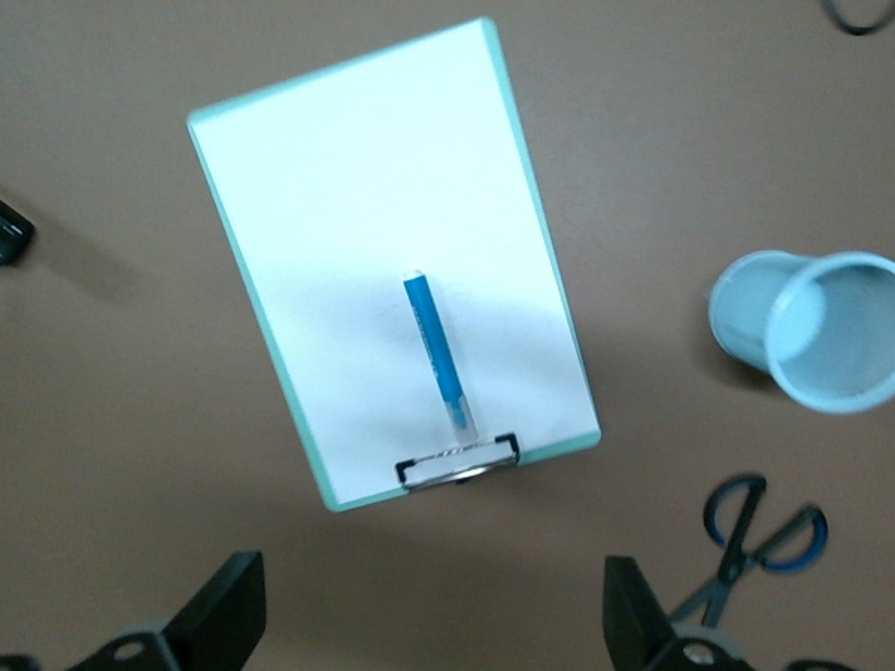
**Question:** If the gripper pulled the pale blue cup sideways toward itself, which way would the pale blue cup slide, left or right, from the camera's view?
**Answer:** left

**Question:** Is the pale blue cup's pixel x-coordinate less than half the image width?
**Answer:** no

